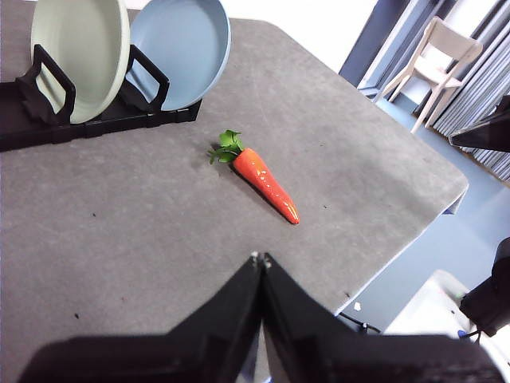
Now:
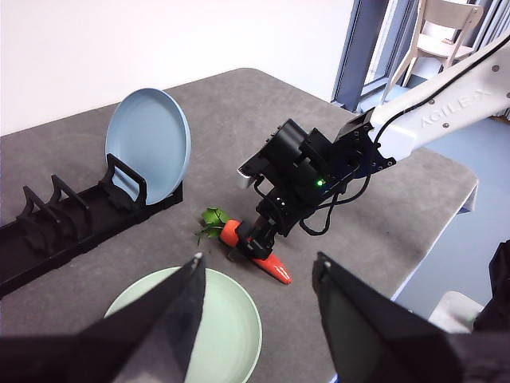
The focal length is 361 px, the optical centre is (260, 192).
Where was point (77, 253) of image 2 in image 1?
[79, 136]
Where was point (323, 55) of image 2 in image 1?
[337, 39]
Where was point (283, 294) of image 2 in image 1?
[289, 232]
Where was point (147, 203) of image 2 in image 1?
[163, 108]
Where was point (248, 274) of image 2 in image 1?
[256, 206]
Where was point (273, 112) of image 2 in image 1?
[291, 69]
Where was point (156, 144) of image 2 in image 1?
[186, 50]
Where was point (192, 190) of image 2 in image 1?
[205, 114]
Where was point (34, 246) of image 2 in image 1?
[33, 113]
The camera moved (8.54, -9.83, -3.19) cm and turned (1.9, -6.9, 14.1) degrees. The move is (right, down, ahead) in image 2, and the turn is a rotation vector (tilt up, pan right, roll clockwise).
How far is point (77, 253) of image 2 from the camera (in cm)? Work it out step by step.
In image 1: (79, 136)
Lens distortion: small
Corrected for the turn = (79, 136) rotated by (-1.9, 6.9, -14.1) degrees = (124, 189)
Disparity in y = 189 − 253 = -64 px
Pixels from centre = 189 − 192 = -3 px
Depth = (focal length × move down − pixels from centre × move ahead) / disparity = (361 × (-9.83) − (-3) × (-3.19)) / (-64) = (-3548.63 − 9.57) / (-64) = -3558.2 / (-64) = 55.6 cm
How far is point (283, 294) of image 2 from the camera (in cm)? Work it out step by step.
In image 1: (289, 232)
Lens distortion: small
Corrected for the turn = (289, 232) rotated by (-1.9, 6.9, -14.1) degrees = (344, 231)
Disparity in y = 231 − 294 = -63 px
Pixels from centre = 231 − 192 = 39 px
Depth = (focal length × move down − pixels from centre × move ahead) / disparity = (361 × (-9.83) − 39 × (-3.19)) / (-63) = (-3548.63 − (-124.41)) / (-63) = -3424.22 / (-63) = 54.4 cm
